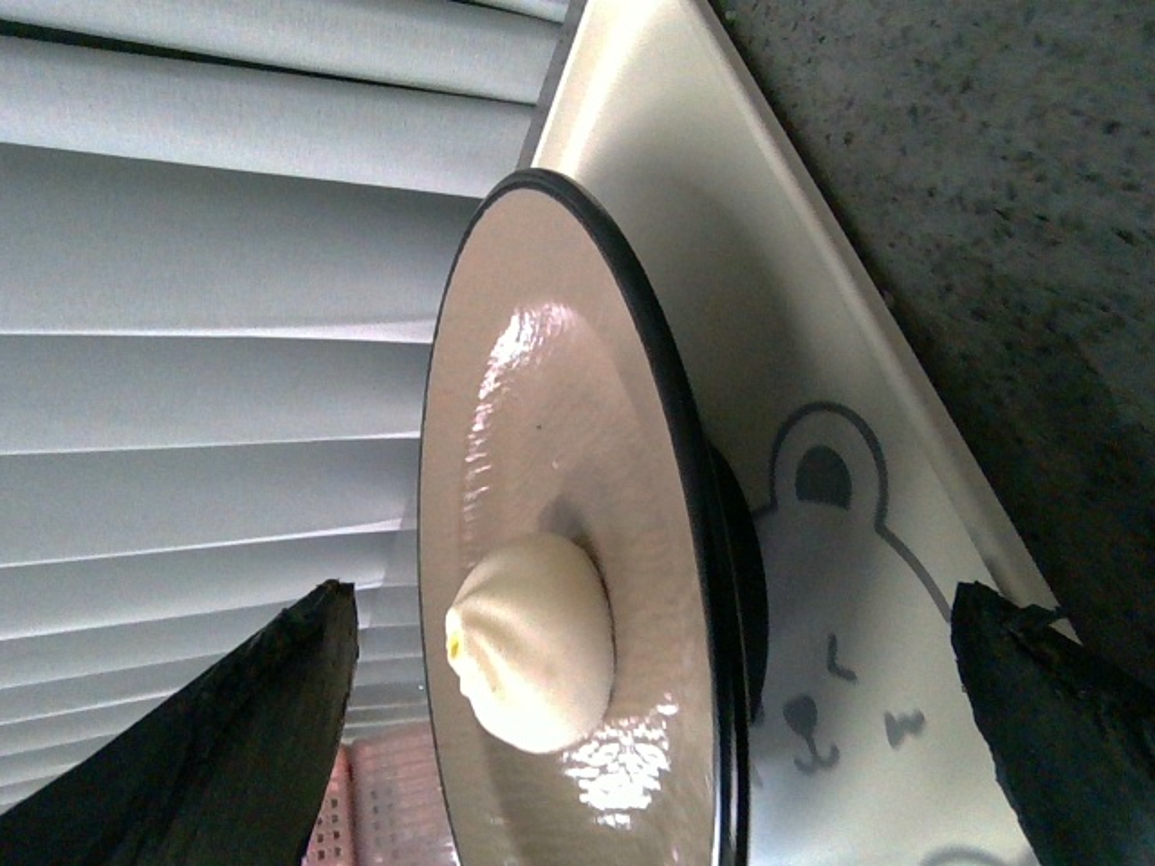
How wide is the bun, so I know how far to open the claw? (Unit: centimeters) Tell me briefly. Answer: Best guess: 4.5 centimetres.
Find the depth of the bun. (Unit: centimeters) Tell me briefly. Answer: That's 18.0 centimetres.
